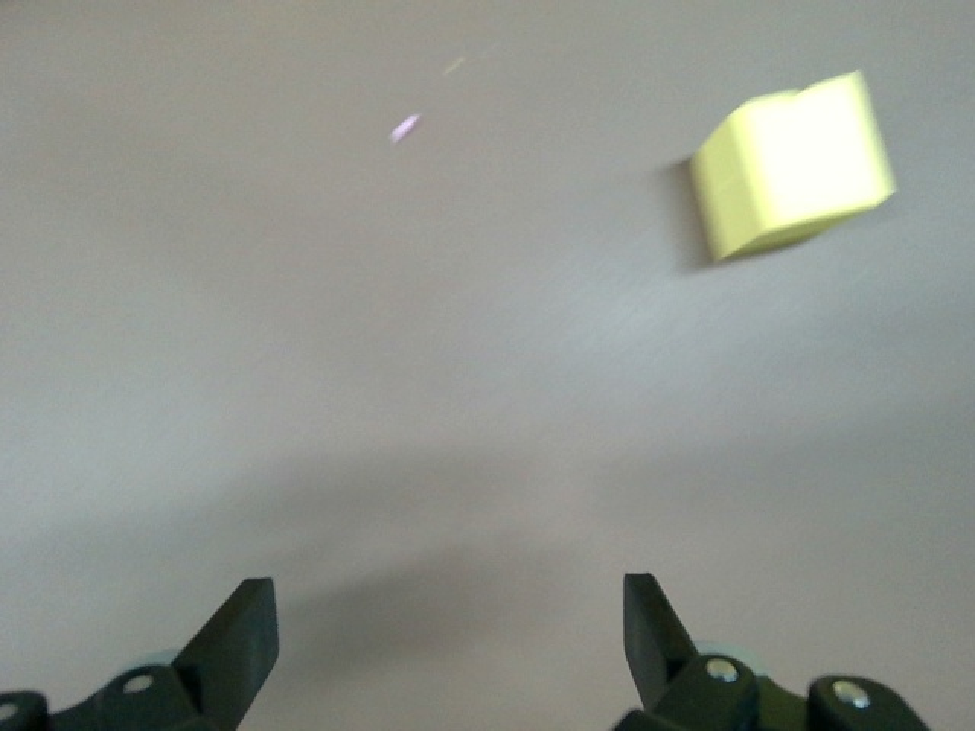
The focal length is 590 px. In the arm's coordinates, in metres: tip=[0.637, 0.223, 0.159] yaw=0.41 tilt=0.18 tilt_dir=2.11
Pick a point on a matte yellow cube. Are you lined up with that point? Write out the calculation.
Matte yellow cube: pixel (797, 163)
Spot straight below the gripper: (476, 496)
Offset right in the image: about 0.160 m
Offset up in the image: about 0.165 m
Image right, in the arm's axes = (cos(yaw), sin(yaw)) = (cos(0.41), sin(0.41)) = (0.917, 0.399)
Image up, in the arm's axes = (-sin(yaw), cos(yaw)) = (-0.399, 0.917)
Move = offset right * image right + offset up * image up = 0.160 * (0.917, 0.399) + 0.165 * (-0.399, 0.917) = (0.081, 0.215) m
New position = tip + move = (0.637, 0.223) + (0.081, 0.215) = (0.718, 0.438) m
Length of the move = sqrt(0.081^2 + 0.215^2) = 0.230 m
Lined up (within 0.02 m)? 0.230 >= 0.02, so no
